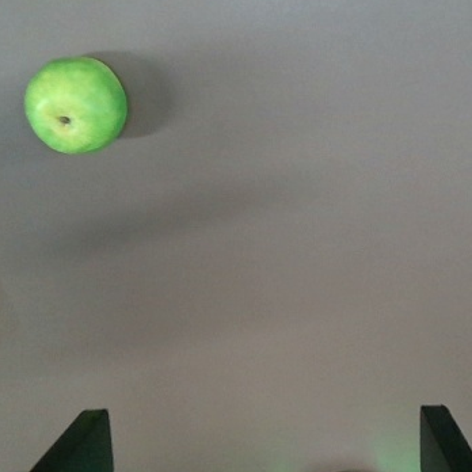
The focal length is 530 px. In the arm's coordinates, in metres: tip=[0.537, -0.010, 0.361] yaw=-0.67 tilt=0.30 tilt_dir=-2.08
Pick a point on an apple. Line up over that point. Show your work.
Apple: pixel (73, 98)
Where the gripper would land: (265, 133)
Error right in the picture ≈ -0.148 m
Error up in the picture ≈ 0.050 m
Picture right, in the arm's axes = (cos(yaw), sin(yaw)) = (cos(-0.67), sin(-0.67)) = (0.784, -0.621)
Picture up, in the arm's axes = (-sin(yaw), cos(yaw)) = (0.621, 0.784)
Move = error right × picture right + error up × picture up = -0.148 × (0.784, -0.621) + 0.050 × (0.621, 0.784) = (-0.085, 0.131) m
Target = tip + move = (0.537, -0.010) + (-0.085, 0.131) = (0.452, 0.121) m
Distance to move = √((-0.085)² + 0.131²) = 0.156 m
Lined up to begin with (within 0.02 m)? 0.156 ≥ 0.02, so no
